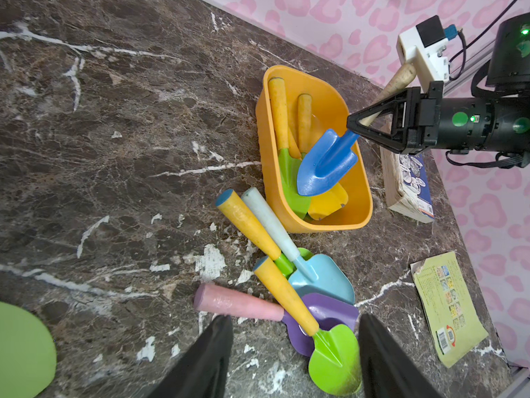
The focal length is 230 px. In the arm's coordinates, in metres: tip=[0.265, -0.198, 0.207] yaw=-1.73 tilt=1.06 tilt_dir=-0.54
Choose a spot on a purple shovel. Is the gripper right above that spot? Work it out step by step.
Purple shovel: pixel (218, 300)
Where the gripper would land: (191, 324)
Error right in the image ≈ 0.017 m
Error up in the image ≈ 0.021 m
Image right, in the arm's axes = (cos(yaw), sin(yaw)) = (cos(-1.73), sin(-1.73)) = (-0.159, -0.987)
Image up, in the arm's axes = (-sin(yaw), cos(yaw)) = (0.987, -0.159)
Move = error right × image right + error up × image up = 0.017 × (-0.159, -0.987) + 0.021 × (0.987, -0.159) = (0.018, -0.020) m
Goal = tip + move = (0.265, -0.198) + (0.018, -0.020) = (0.283, -0.218) m
Distance to move = √(0.018² + (-0.020)²) = 0.027 m
Lined up (within 0.02 m)? 0.027 ≥ 0.02, so no
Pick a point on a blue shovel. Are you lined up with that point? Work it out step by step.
Blue shovel: pixel (317, 277)
Where the gripper would land: (191, 324)
Error right in the image ≈ 0.144 m
Error up in the image ≈ 0.053 m
Image right, in the arm's axes = (cos(yaw), sin(yaw)) = (cos(-1.73), sin(-1.73)) = (-0.159, -0.987)
Image up, in the arm's axes = (-sin(yaw), cos(yaw)) = (0.987, -0.159)
Move = error right × image right + error up × image up = 0.144 × (-0.159, -0.987) + 0.053 × (0.987, -0.159) = (0.029, -0.151) m
Goal = tip + move = (0.265, -0.198) + (0.029, -0.151) = (0.294, -0.349) m
Distance to move = √(0.029² + (-0.151)²) = 0.154 m
Lined up (within 0.02 m)? 0.154 ≥ 0.02, so no
